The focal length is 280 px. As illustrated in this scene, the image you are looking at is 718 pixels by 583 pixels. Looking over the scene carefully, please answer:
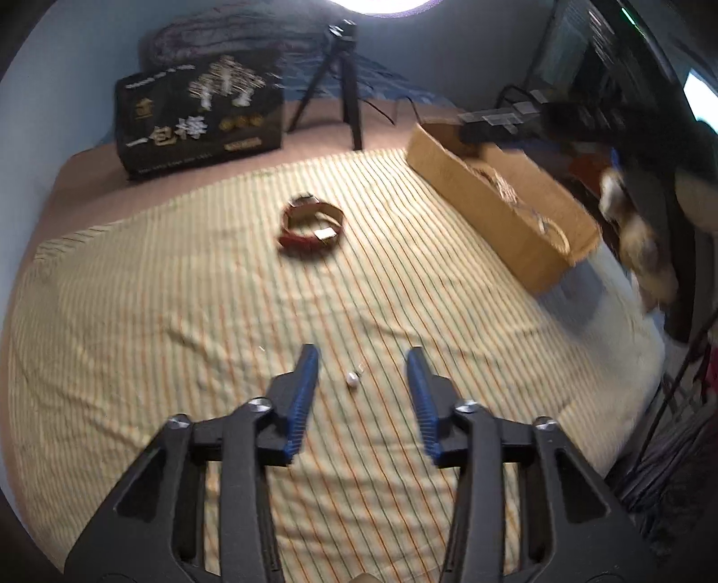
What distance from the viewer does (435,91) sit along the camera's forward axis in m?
1.58

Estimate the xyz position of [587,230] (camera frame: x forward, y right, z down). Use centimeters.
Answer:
(28.5, 31.9, -7.3)

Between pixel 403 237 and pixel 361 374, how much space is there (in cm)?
14.4

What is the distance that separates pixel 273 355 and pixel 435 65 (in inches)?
80.17

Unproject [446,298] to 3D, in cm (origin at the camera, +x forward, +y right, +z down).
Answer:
(23.5, 7.6, 1.3)

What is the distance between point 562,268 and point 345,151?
0.32 metres

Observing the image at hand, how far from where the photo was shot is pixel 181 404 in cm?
14.8

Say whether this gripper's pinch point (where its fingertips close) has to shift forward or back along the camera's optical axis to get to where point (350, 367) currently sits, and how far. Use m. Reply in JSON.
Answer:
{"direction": "forward", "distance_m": 0.057}

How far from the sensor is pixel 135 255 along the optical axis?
0.20 m

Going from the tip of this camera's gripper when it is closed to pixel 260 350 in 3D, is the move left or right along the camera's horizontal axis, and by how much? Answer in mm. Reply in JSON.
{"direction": "left", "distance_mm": 70}

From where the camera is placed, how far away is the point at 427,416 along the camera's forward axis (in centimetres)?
7.8

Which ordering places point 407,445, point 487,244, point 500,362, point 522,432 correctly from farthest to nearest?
point 487,244 → point 500,362 → point 407,445 → point 522,432

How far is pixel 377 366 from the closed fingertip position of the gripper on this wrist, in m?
0.07

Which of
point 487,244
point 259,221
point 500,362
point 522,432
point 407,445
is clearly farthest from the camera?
point 487,244

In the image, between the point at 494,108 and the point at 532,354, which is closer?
the point at 532,354

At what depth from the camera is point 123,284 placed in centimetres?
18.4

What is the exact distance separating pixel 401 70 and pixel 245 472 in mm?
1980

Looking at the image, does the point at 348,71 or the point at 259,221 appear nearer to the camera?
the point at 259,221

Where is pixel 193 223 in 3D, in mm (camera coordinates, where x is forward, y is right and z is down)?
(239, -168, -60)

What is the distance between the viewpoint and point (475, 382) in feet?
0.63

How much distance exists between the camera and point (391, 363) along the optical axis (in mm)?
194

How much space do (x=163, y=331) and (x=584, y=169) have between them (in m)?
1.94

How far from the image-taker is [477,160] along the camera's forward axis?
1.325 feet

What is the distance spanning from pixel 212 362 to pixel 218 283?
0.223ft

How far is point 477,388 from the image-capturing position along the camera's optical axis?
0.623 feet

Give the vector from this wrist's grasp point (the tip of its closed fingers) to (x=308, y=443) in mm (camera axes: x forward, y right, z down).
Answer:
(23, -32, 68)

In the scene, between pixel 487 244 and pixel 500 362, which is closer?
pixel 500 362
